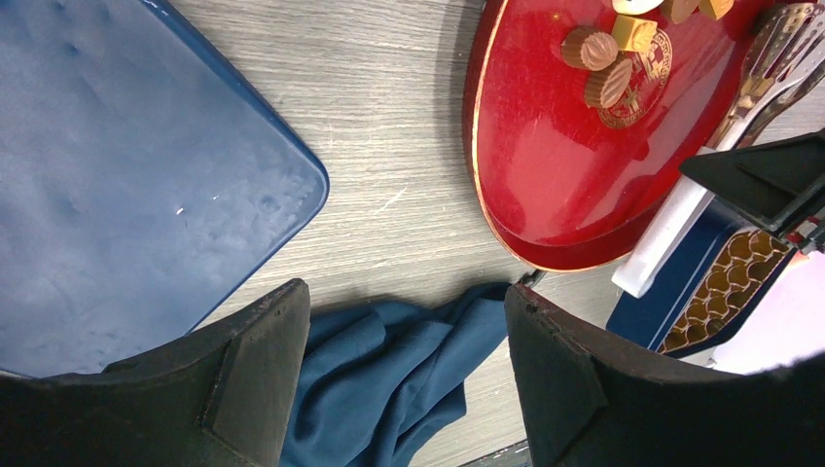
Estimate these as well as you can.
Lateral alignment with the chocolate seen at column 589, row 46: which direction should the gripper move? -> Right.
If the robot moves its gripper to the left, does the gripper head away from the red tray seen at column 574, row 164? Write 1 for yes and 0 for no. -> 1
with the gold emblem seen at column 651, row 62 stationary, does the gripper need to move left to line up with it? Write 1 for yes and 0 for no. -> 0
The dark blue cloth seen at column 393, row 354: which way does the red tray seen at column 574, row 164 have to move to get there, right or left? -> Left.
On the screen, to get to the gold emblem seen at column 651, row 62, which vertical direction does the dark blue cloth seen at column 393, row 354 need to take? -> Up.
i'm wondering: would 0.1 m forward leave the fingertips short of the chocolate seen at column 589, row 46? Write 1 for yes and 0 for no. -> 1
